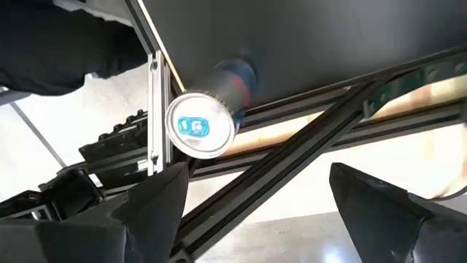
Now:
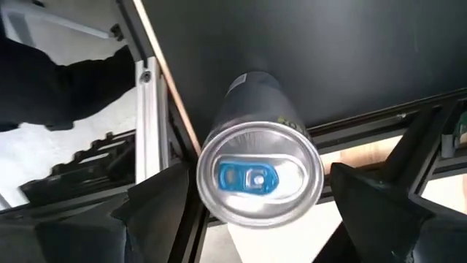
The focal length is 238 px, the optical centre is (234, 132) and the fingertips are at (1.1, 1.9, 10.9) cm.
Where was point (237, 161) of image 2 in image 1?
[188, 115]
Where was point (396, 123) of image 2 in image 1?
[344, 94]
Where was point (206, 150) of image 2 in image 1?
[170, 109]
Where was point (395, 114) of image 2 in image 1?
[342, 87]
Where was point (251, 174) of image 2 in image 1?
[194, 124]
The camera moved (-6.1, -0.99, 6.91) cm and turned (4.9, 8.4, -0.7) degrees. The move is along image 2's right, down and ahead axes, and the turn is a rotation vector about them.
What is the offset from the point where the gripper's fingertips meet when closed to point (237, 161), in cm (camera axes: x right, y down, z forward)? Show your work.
Same point in image 1: (188, 115)
Lens distortion: small
With the camera's turn undone = (188, 115) rotated by (-4.9, -8.4, 0.7) degrees = (151, 134)
Disparity in x = 151 − 237 = -86 px
Pixels from centre = 151 − 234 = -83 px
Depth = (focal length × move right − pixels from centre × move ahead) ÷ disparity = (238 × (-6.1) − (-83) × 6.91) ÷ (-86) = (-1451.8 − (-573.53)) ÷ (-86) = -878.27 ÷ (-86) = 10.2 cm
Right of the camera = (x − centre x) × depth ÷ focal length = (237 − 234) × 10.2 ÷ 238 = 0.1 cm
Down from the camera = (y − centre y) × depth ÷ focal length = (161 − 132) × 10.2 ÷ 238 = 1.2 cm
Offset = (right, down, depth) − fingertips = (0.1, 1.2, 10.2) − (1.1, 1.9, 10.9) = (-1.0, -0.7, -0.7) cm
If I closed now, would that point be between the fingertips? yes
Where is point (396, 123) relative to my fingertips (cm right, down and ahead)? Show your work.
Same point in image 1: (344, 94)
Lens distortion: small
With the camera's turn undone = (344, 94) rotated by (-4.9, -8.4, 0.7) degrees = (304, 117)
Disparity in x = 304 − 396 = -92 px
Pixels from centre = 304 − 234 = 70 px
Depth = (focal length × move right − pixels from centre × move ahead) ÷ disparity = (238 × (-6.1) − 70 × 6.91) ÷ (-92) = (-1451.8 − 483.7) ÷ (-92) = -1935.5 ÷ (-92) = 21.0 cm
Right of the camera ≈ 14.5 cm
Down from the camera ≈ -0.8 cm
Offset = (right, down, depth) − fingertips = (14.5, -0.8, 21.0) − (1.1, 1.9, 10.9) = (13.4, -2.7, 10.1) cm
If I closed now, would that point be between the fingertips? no
